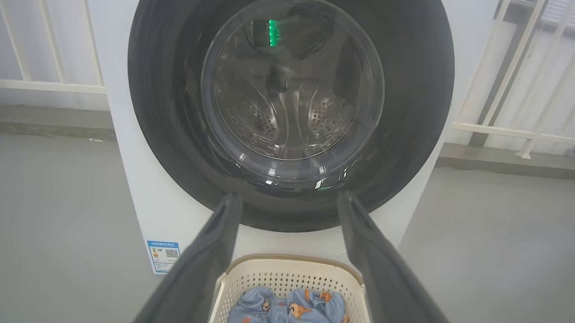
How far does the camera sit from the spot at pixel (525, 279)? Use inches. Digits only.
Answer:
26.9
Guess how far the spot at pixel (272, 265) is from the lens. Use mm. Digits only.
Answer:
528
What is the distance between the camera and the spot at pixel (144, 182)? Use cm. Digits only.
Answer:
46.5
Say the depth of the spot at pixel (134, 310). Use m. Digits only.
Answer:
0.510
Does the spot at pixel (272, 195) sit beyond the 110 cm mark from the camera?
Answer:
No
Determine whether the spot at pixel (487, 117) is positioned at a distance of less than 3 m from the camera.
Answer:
Yes
